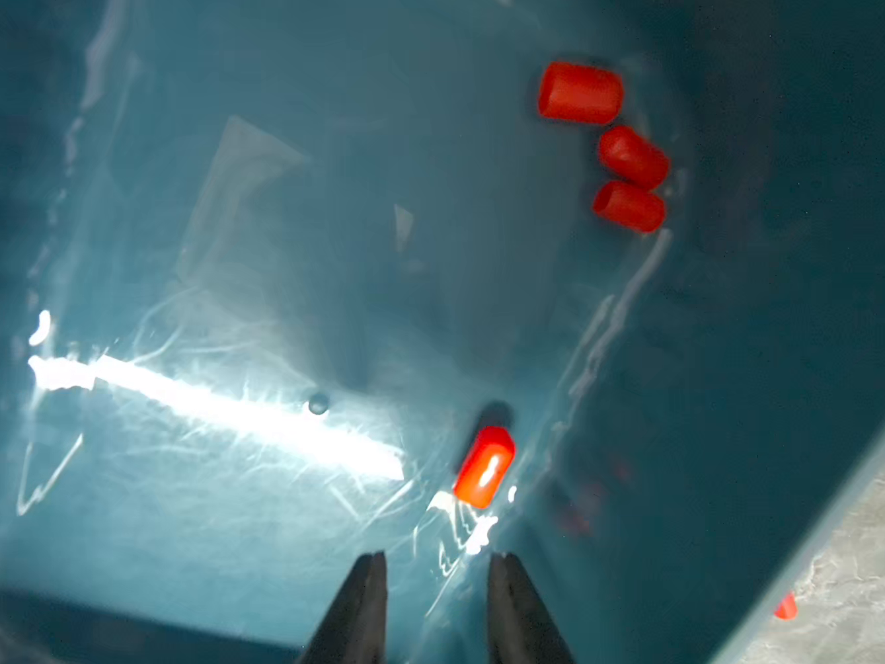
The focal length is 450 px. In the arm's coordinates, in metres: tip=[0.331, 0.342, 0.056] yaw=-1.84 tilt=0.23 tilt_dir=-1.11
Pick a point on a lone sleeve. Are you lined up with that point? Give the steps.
Lone sleeve: pixel (485, 466)
Going straight down, the gripper lands at: (412, 465)
Offset right in the image ≈ 0.021 m
Offset up in the image ≈ 0.003 m
Image right, in the arm's axes = (cos(yaw), sin(yaw)) = (cos(-1.84), sin(-1.84)) = (-0.266, -0.964)
Image up, in the arm's axes = (-sin(yaw), cos(yaw)) = (0.964, -0.266)
Move = offset right * image right + offset up * image up = 0.021 * (-0.266, -0.964) + 0.003 * (0.964, -0.266) = (-0.003, -0.021) m
Goal = tip + move = (0.331, 0.342) + (-0.003, -0.021) = (0.328, 0.321) m
Distance to move = sqrt((-0.003)^2 + (-0.021)^2) = 0.021 m
Lined up (within 0.02 m)? 0.021 >= 0.02, so no
